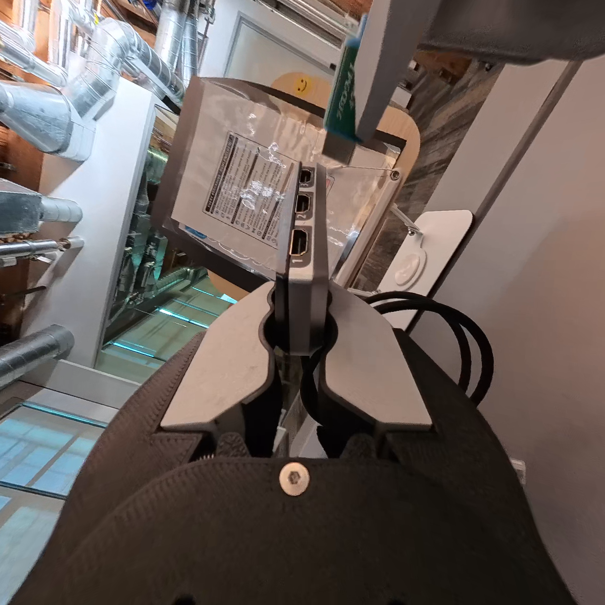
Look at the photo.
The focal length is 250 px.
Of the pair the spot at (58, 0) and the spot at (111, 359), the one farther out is the spot at (111, 359).
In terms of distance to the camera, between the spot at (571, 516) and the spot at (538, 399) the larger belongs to the spot at (538, 399).
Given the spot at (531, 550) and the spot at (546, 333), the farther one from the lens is the spot at (546, 333).
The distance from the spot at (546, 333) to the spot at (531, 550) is 24.8 cm.
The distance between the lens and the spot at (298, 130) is 35.7 cm.
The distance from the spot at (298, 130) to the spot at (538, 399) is 40.7 cm.
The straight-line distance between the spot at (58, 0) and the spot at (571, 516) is 316.6 cm.
